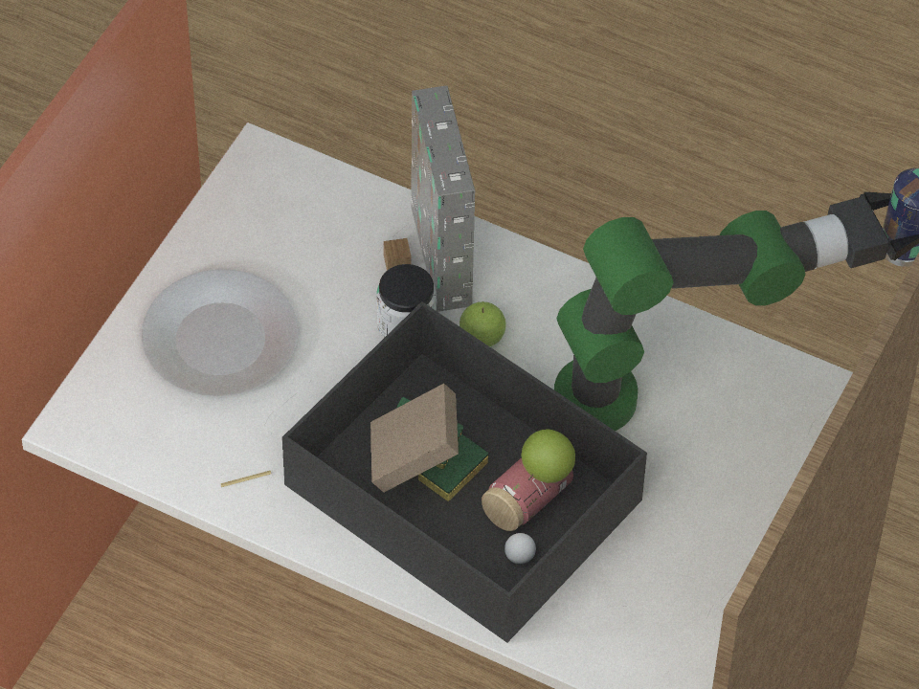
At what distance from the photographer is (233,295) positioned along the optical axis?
4.931m

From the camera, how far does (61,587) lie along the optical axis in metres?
5.476

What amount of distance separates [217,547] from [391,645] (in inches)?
13.46

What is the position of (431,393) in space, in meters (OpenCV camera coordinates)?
(-0.039, 0.067, 4.650)

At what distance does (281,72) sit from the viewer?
6.203 m

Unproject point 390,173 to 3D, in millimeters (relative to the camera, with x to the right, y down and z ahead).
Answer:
(-124, -305, 6069)

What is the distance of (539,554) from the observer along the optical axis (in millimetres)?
4687

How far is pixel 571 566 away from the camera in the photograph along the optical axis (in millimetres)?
4654

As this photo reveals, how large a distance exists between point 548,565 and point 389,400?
408 mm

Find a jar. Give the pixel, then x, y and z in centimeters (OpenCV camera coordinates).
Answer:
(402,295), at (-8.1, -7.0, 482.5)

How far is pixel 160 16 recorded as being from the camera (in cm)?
492.1

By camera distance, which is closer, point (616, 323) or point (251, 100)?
point (616, 323)

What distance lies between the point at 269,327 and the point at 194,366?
12.4cm

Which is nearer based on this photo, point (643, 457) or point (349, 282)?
point (643, 457)

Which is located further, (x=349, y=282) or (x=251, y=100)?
(x=251, y=100)

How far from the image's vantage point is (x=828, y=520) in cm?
460.1

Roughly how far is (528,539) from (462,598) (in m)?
0.128

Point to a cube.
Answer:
(396, 253)

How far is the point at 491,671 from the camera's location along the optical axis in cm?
547.9
